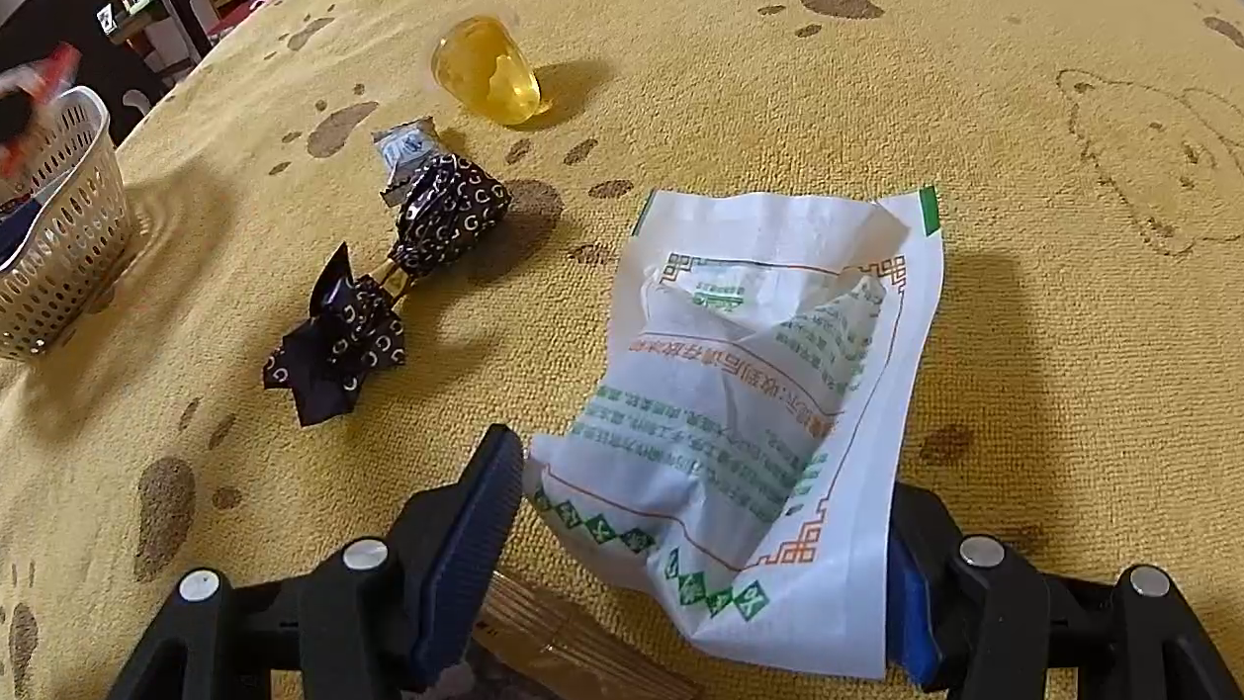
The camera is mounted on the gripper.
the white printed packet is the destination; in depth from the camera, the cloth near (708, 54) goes closer
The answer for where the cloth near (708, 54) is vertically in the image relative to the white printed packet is up.
